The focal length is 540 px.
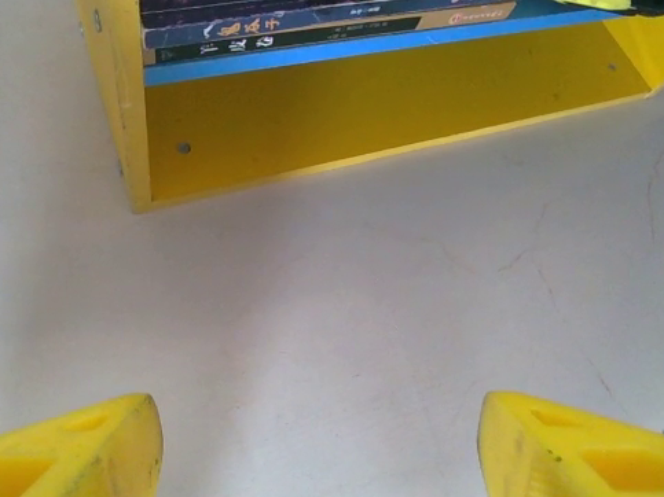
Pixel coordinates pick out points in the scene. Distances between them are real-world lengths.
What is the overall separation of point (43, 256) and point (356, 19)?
236mm

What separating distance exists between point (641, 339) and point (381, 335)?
8.26 inches

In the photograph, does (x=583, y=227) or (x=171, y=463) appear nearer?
(x=171, y=463)

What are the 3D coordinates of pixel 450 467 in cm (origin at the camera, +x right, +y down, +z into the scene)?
(7.3, 13.6, 34.6)

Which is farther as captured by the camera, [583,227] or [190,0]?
[583,227]

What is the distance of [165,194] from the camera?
0.356m

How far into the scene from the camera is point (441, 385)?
366 mm

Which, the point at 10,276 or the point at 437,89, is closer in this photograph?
the point at 10,276

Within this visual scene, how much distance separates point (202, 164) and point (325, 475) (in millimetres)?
216

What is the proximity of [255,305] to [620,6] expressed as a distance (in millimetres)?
273

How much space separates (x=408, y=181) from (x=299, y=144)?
9.1cm

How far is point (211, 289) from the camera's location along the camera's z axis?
1.148ft

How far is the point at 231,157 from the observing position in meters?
0.380

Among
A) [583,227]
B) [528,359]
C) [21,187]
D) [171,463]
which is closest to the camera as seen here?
[171,463]

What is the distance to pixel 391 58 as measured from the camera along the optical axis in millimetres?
457

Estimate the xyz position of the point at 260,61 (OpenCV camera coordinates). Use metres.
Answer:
(-0.035, -0.092, 0.260)

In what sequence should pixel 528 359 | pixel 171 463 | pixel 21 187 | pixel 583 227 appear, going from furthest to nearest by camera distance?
1. pixel 583 227
2. pixel 528 359
3. pixel 21 187
4. pixel 171 463

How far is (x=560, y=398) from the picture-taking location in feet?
1.260

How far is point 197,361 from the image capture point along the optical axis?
33.1 cm

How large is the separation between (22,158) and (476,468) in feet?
1.175

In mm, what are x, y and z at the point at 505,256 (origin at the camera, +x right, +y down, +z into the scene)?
(132, 5, 420)

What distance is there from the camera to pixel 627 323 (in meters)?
0.424

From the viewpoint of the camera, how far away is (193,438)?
1.029 ft
